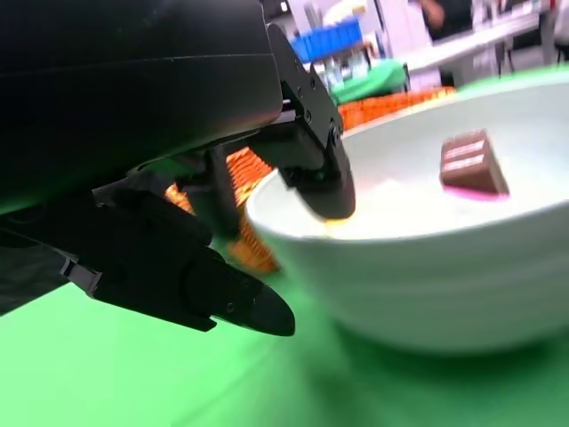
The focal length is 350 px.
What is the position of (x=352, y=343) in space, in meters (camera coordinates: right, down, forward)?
(0.036, 0.076, 0.206)

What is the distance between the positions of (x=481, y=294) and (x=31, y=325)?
1.642 feet

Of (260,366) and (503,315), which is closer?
(503,315)

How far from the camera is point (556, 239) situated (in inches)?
4.08

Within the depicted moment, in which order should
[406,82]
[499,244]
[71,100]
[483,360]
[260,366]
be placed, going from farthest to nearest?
1. [406,82]
2. [260,366]
3. [483,360]
4. [499,244]
5. [71,100]

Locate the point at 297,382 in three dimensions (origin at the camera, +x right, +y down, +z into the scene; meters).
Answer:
(0.004, 0.094, 0.193)

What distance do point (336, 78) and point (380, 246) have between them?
1069 millimetres

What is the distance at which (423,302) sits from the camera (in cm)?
12.5

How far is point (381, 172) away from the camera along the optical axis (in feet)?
0.914

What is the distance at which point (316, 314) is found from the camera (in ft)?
0.793

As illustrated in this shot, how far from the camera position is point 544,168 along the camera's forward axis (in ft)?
0.707

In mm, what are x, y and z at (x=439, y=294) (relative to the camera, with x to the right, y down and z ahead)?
(52, 28, 121)

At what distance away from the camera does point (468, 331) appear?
131 millimetres

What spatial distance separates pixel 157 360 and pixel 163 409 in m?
0.052

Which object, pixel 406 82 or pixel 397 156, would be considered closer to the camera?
pixel 397 156

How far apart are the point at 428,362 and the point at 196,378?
145 millimetres

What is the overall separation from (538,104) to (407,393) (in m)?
0.192

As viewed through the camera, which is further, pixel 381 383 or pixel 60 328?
pixel 60 328

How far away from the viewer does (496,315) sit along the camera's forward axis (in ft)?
0.405

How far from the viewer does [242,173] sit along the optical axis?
431 mm

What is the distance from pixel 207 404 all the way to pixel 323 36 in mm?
1100

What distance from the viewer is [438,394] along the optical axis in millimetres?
157

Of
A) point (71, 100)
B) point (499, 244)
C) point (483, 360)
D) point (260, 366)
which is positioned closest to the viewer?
point (71, 100)
